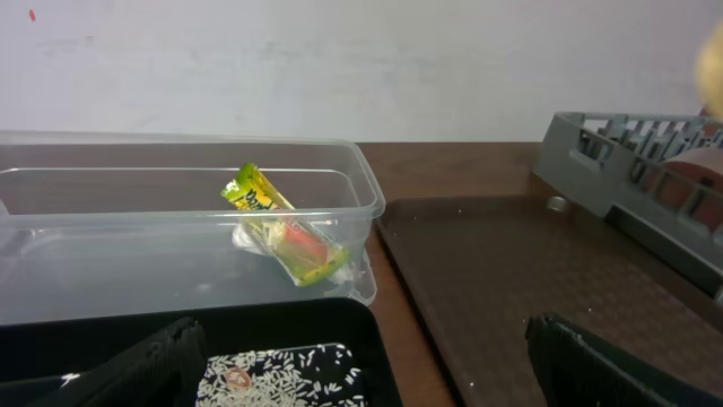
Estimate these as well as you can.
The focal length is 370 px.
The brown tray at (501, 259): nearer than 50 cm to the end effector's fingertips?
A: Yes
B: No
A
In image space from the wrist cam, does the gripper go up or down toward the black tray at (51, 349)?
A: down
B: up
A
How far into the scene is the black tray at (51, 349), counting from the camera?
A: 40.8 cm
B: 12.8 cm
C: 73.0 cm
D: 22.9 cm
D
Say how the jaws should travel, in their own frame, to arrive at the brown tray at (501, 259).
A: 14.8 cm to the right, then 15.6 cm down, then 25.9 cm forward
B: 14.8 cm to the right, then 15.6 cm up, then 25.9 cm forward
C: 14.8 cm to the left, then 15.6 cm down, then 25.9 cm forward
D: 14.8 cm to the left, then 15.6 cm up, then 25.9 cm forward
A
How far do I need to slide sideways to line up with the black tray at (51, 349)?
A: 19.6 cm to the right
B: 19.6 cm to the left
B
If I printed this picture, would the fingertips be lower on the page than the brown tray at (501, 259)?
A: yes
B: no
A
